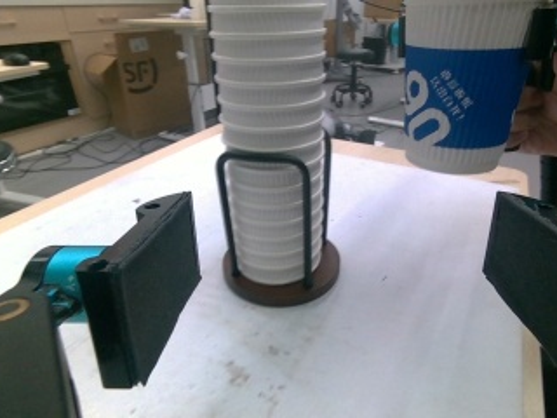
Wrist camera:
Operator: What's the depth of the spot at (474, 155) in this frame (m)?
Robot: roughly 0.205 m
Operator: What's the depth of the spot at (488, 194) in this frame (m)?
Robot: roughly 0.478 m
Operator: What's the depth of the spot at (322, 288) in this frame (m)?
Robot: roughly 0.318 m
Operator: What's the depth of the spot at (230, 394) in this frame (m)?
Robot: roughly 0.247 m
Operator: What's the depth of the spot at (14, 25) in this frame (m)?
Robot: roughly 2.194 m
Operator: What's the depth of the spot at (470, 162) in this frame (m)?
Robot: roughly 0.208 m
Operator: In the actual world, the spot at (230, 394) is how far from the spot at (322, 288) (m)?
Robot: roughly 0.112 m
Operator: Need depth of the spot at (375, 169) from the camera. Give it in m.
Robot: roughly 0.554 m
